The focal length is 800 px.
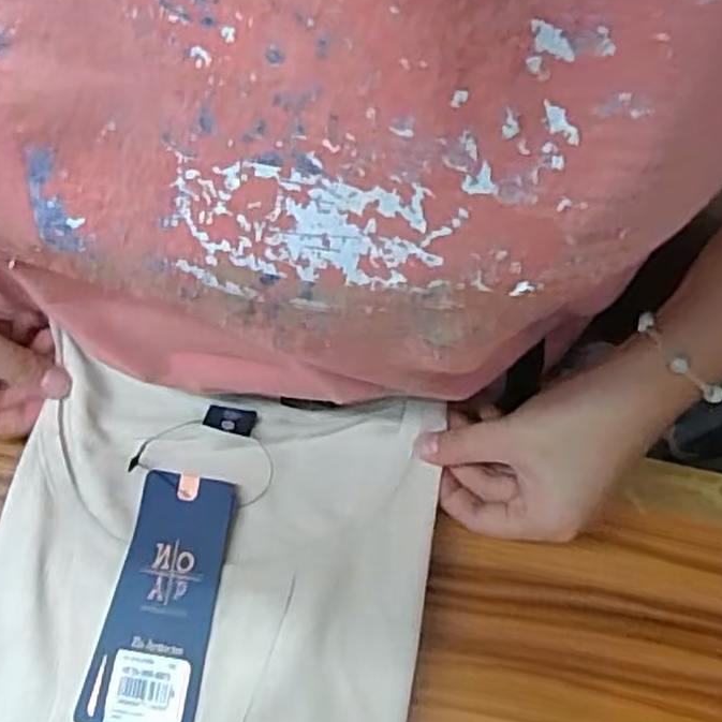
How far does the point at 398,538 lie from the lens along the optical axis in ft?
1.321

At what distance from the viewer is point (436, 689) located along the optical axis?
411 millimetres

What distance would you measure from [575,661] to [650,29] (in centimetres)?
34.4

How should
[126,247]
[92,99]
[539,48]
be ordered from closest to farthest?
1. [539,48]
2. [92,99]
3. [126,247]

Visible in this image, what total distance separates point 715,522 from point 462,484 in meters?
0.136

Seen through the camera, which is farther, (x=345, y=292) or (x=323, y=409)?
(x=323, y=409)

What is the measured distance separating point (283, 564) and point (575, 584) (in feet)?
0.504

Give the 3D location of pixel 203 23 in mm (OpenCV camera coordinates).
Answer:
(-34, -72, 168)

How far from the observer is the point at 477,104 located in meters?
0.167

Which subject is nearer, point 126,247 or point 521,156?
point 521,156

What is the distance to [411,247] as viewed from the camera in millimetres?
194

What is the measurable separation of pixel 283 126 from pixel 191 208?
0.035 meters

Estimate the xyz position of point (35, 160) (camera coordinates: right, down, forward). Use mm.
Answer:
(-80, -50, 191)

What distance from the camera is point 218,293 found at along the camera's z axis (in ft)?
0.718

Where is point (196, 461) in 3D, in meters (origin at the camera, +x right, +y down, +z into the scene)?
(-0.083, 0.051, 0.397)

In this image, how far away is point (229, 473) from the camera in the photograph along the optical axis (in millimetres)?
400

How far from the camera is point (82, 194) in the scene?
0.647 feet

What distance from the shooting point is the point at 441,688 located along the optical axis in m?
0.411

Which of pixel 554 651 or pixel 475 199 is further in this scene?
pixel 554 651

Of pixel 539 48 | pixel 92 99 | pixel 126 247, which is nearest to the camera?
pixel 539 48

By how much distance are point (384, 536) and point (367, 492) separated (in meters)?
0.024

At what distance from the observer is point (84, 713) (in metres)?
0.351

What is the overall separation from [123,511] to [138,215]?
225 mm
